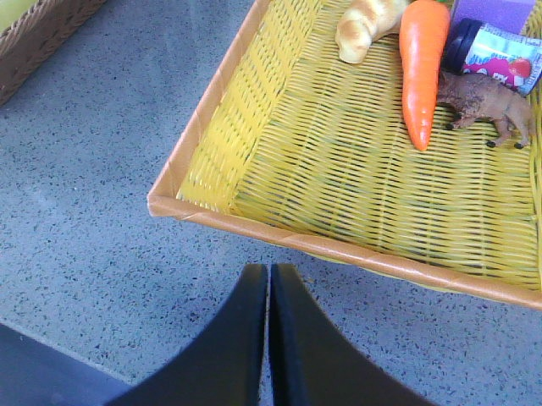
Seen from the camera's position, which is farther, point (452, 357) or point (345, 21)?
point (345, 21)

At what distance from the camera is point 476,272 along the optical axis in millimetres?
275

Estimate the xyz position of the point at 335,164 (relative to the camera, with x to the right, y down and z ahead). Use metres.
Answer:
(0.053, -0.023, 0.330)

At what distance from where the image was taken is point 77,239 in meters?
0.315

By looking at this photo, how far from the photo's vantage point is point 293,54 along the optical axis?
1.282 feet

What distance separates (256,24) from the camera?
333mm

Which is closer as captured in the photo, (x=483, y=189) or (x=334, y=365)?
(x=334, y=365)

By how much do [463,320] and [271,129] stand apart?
7.90 inches

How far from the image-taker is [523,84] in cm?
35.5

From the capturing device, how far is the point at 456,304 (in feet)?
0.932

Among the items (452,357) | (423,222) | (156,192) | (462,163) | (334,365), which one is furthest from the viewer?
(462,163)

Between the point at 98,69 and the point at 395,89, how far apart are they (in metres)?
0.282

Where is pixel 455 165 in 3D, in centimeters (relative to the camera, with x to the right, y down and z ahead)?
(14.7, -2.2, 33.0)

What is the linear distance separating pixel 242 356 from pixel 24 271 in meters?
0.290

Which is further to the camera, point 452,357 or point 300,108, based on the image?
point 300,108

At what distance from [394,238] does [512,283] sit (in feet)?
0.251

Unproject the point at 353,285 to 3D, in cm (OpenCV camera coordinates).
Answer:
(5.9, 6.4, 29.0)

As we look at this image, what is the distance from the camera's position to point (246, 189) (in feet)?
1.039

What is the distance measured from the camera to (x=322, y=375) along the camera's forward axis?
64 mm

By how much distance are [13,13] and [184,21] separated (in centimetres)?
15.7

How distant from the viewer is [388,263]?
0.222 m

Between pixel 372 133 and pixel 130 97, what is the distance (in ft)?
0.727

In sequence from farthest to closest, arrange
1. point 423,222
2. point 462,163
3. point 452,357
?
point 462,163 → point 423,222 → point 452,357
